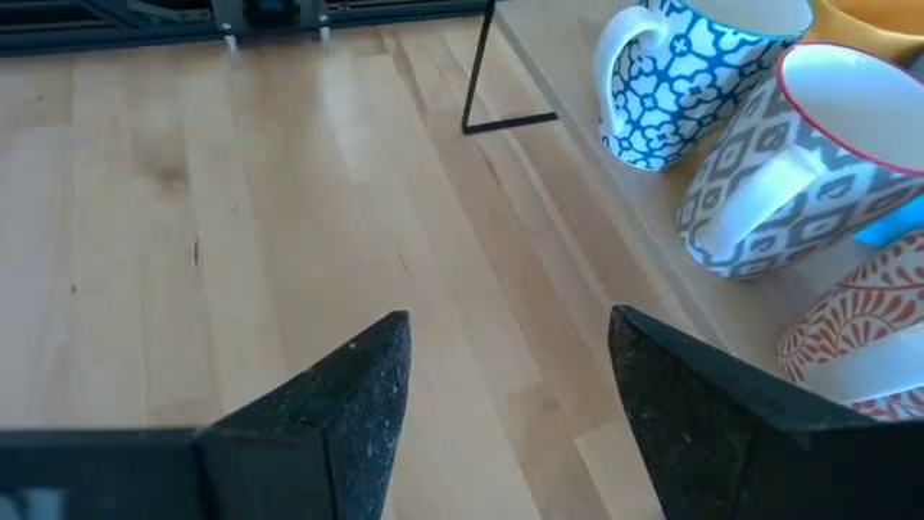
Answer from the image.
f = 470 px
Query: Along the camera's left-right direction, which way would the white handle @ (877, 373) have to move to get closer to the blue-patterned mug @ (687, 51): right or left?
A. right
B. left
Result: B
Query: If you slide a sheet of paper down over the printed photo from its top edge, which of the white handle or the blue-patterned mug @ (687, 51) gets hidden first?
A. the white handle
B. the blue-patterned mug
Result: B
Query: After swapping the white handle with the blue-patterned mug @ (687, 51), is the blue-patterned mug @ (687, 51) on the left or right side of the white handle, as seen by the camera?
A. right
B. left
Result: A
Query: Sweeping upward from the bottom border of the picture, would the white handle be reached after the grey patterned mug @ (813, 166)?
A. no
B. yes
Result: A
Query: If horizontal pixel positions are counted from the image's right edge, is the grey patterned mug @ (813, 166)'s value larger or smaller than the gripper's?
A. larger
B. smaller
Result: B
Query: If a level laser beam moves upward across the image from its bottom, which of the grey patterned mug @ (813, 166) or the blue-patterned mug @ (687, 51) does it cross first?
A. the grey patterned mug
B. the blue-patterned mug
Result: A
